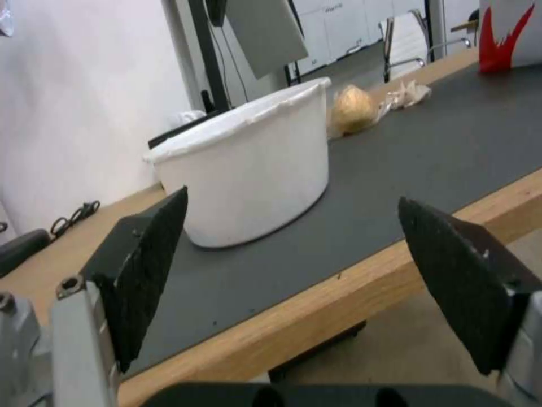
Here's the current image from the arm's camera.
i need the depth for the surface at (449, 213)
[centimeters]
~21 centimeters
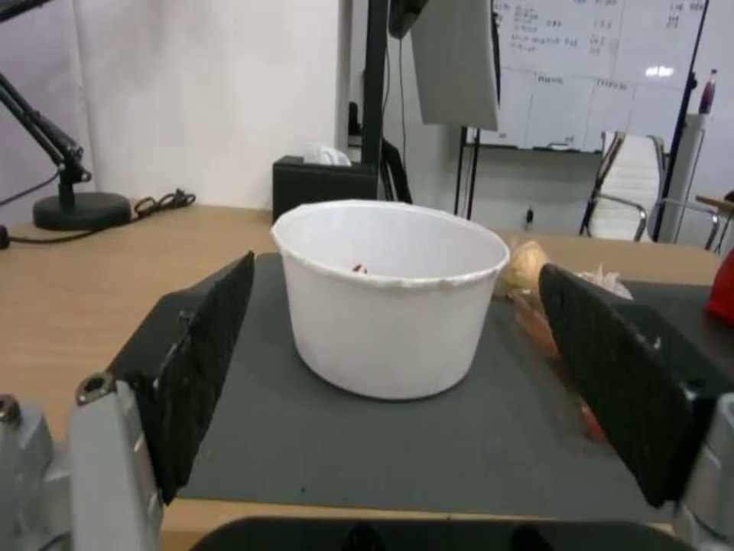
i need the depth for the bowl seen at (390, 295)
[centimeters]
~27 centimeters
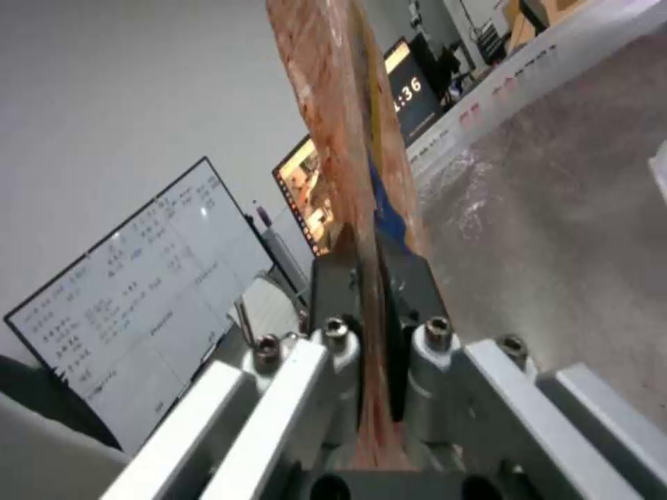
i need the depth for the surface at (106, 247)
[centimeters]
~239 centimeters
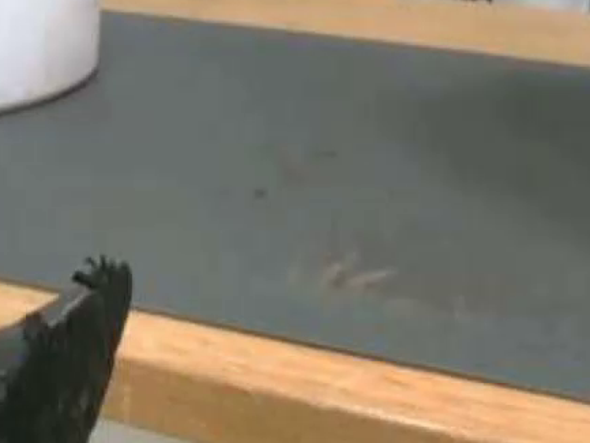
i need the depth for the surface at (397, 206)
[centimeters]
~33 centimeters
